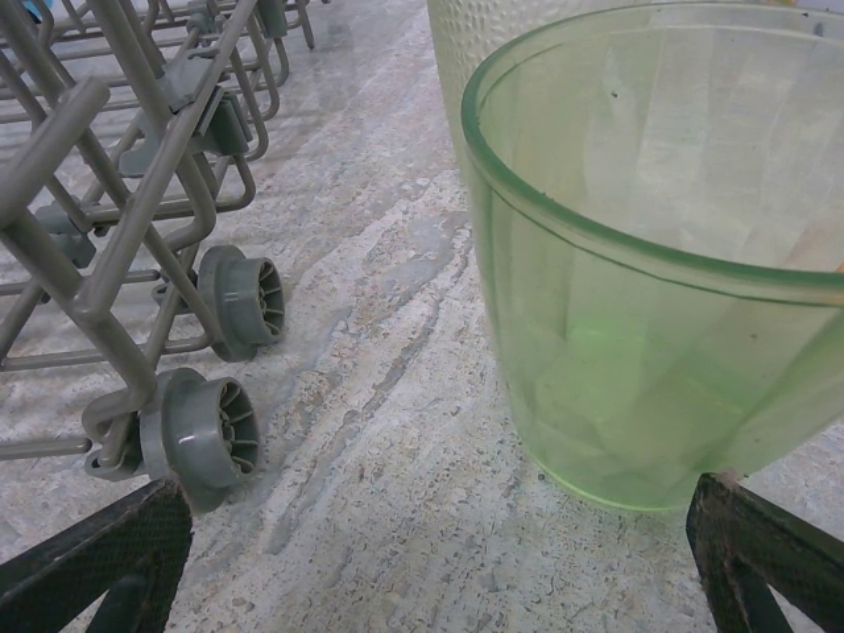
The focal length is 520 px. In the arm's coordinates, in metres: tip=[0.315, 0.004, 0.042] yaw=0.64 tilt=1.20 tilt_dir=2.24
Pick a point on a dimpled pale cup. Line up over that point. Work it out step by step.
Dimpled pale cup: pixel (455, 33)
Where the gripper would land: (449, 567)
Offset right in the image ≈ 0.009 m
Offset up in the image ≈ 0.141 m
Image right, in the arm's axes = (cos(yaw), sin(yaw)) = (cos(0.64), sin(0.64)) = (0.802, 0.597)
Image up, in the arm's axes = (-sin(yaw), cos(yaw)) = (-0.597, 0.802)
Move = offset right × image right + offset up × image up = 0.009 × (0.802, 0.597) + 0.141 × (-0.597, 0.802) = (-0.077, 0.118) m
Goal = tip + move = (0.315, 0.004) + (-0.077, 0.118) = (0.238, 0.122) m
Length of the move = √((-0.077)² + 0.118²) = 0.141 m
Lined up already (within 0.02 m)? 0.141 ≥ 0.02, so no
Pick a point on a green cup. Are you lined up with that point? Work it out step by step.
Green cup: pixel (660, 303)
Where the gripper would land: (449, 567)
Offset right in the image ≈ 0.032 m
Offset up in the image ≈ 0.008 m
Image right, in the arm's axes = (cos(yaw), sin(yaw)) = (cos(0.64), sin(0.64)) = (0.802, 0.597)
Image up, in the arm's axes = (-sin(yaw), cos(yaw)) = (-0.597, 0.802)
Move = offset right × image right + offset up × image up = 0.032 × (0.802, 0.597) + 0.008 × (-0.597, 0.802) = (0.021, 0.026) m
Goal = tip + move = (0.315, 0.004) + (0.021, 0.026) = (0.336, 0.030) m
Length of the move = √(0.021² + 0.026²) = 0.033 m
Lined up (within 0.02 m)? 0.033 ≥ 0.02, so no
